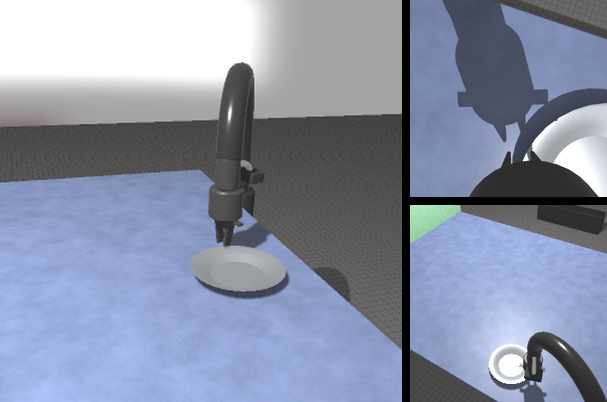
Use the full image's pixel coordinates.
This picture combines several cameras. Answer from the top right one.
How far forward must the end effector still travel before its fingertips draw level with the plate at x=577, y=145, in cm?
2.1 centimetres
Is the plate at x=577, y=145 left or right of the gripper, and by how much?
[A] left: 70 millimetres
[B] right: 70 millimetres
[B] right: 70 millimetres
